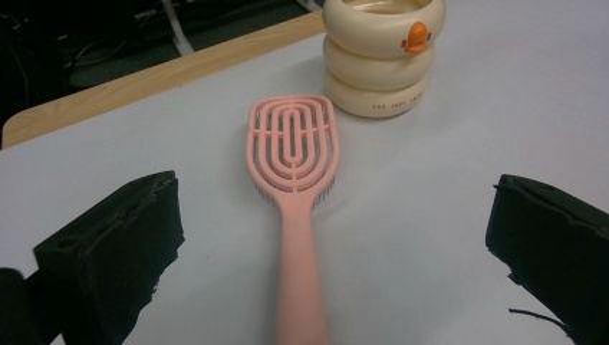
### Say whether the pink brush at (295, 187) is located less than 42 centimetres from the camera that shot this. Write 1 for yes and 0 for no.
1

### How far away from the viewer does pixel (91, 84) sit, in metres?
Approximately 1.453 metres.

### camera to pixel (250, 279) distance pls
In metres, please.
Approximately 0.213 metres.

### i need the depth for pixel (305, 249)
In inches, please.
Approximately 7.7 inches.

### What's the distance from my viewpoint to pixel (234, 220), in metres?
Approximately 0.242 metres.

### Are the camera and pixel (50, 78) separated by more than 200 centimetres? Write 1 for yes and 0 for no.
0

